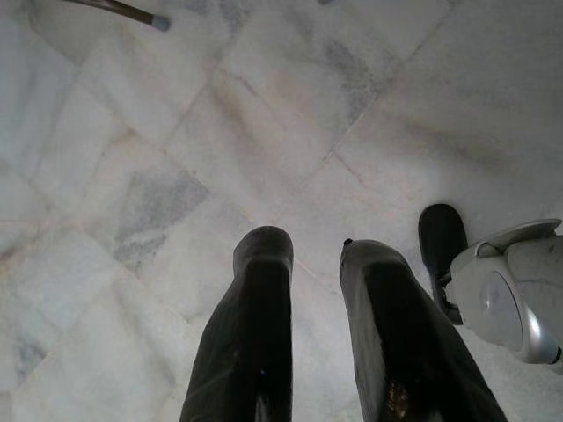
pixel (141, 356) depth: 29.7 inches
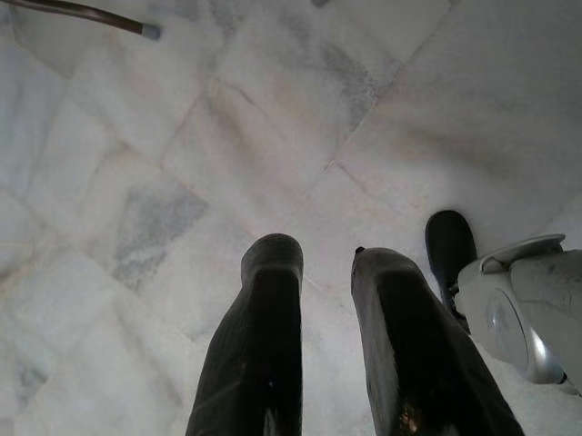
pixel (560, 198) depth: 22.5 inches
